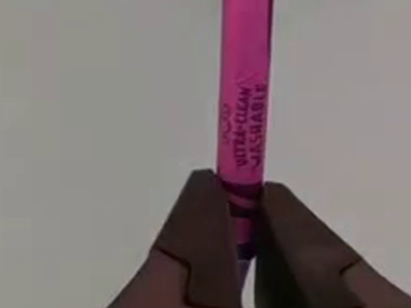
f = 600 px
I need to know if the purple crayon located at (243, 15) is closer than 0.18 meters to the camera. Yep
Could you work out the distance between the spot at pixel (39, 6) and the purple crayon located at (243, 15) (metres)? I get 0.225 meters.
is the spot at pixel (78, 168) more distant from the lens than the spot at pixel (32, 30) Nope
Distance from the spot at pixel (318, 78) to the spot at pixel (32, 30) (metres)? Roughly 0.140 meters.
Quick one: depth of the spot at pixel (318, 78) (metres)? The spot at pixel (318, 78) sits about 0.269 meters away.
